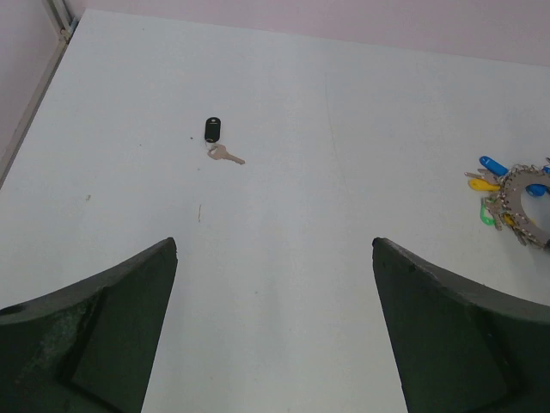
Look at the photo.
| pixel (268, 173)/pixel (196, 21) closer to camera | pixel (268, 173) |
| depth of pixel (1, 188) (cm) | 41 |
| pixel (437, 143) distance from pixel (1, 188) (cm) | 62 |
| distance between pixel (537, 16) and pixel (196, 21) (cm) | 61 |
| range pixel (417, 194) to pixel (448, 156) (cm) | 10 |
| deeper of pixel (417, 194) and pixel (537, 16) | pixel (537, 16) |
| depth of pixel (448, 156) (cm) | 53 |
